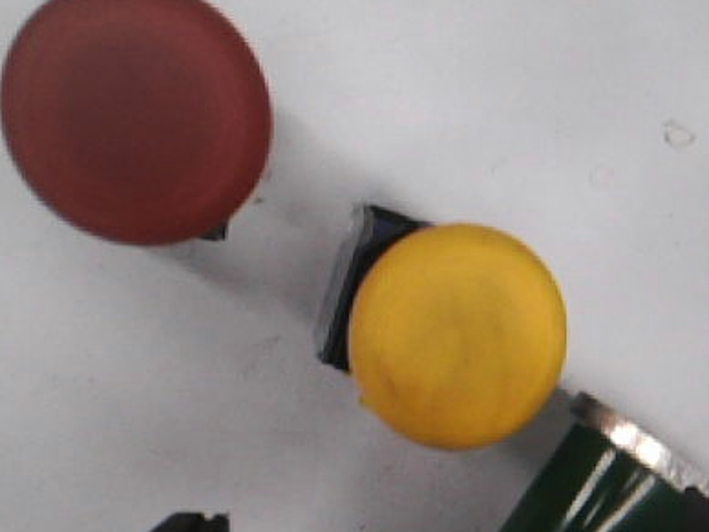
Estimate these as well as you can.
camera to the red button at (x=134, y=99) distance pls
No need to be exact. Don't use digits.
five inches

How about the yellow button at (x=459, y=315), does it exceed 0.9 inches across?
yes

